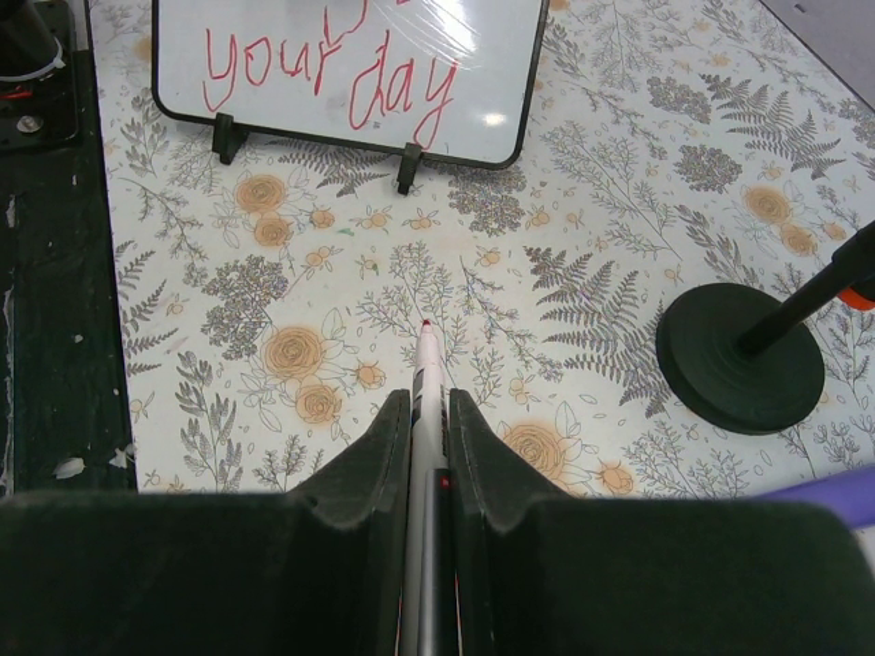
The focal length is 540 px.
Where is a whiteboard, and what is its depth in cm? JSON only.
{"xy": [499, 82], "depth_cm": 41.4}
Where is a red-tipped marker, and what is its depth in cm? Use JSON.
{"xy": [427, 361], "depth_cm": 16.8}
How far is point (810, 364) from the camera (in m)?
0.367
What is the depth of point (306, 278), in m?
0.394
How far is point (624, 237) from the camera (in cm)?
43.0
